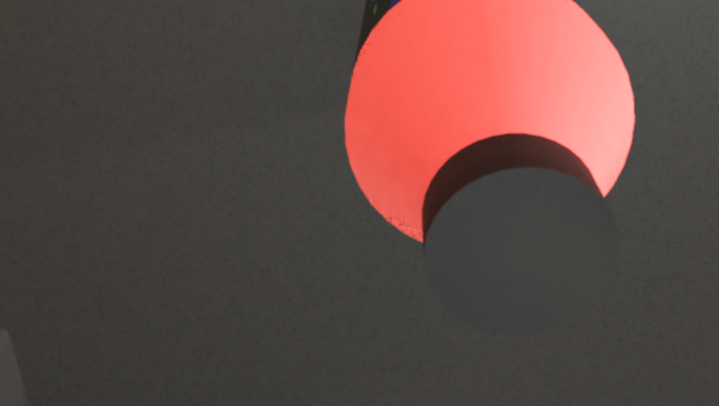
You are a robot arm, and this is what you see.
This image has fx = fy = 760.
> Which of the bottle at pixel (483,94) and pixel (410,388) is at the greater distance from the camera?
pixel (410,388)
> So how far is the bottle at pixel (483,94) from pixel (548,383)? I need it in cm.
23.5cm
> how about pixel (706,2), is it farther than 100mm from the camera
yes
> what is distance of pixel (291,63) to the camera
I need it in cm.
27.3cm
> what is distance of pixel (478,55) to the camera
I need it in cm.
13.6cm
